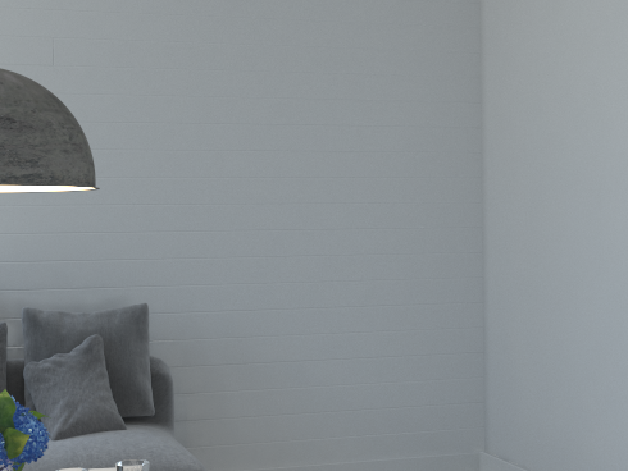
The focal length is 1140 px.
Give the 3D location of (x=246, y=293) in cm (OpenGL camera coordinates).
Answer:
(-37, -32, -632)

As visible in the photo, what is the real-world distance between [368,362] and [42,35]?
2565mm

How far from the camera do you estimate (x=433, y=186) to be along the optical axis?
6.66m

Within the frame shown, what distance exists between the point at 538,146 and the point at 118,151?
225 centimetres

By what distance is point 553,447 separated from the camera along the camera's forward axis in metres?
6.00

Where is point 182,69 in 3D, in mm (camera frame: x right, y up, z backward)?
(-720, 909, -6205)

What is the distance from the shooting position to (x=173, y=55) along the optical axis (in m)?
6.18

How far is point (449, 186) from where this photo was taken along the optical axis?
6689 mm

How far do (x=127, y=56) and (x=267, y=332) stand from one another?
5.57ft

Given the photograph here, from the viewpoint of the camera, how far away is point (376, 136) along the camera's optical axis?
6.55 m

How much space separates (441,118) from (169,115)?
1610 mm

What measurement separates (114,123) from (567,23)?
2.43 meters

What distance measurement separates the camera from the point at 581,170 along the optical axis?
569 centimetres

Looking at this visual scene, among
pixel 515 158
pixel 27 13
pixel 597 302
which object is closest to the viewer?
pixel 597 302

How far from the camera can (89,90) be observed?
605cm

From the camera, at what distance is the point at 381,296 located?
21.5 feet

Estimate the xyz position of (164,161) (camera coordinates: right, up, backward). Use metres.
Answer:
(-0.81, 0.40, -6.17)

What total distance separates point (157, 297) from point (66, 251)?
549 millimetres

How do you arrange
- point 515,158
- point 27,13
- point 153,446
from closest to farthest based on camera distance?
point 153,446 < point 27,13 < point 515,158

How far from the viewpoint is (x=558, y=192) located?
19.4ft

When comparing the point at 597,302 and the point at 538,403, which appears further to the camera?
the point at 538,403

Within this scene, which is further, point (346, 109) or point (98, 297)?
point (346, 109)
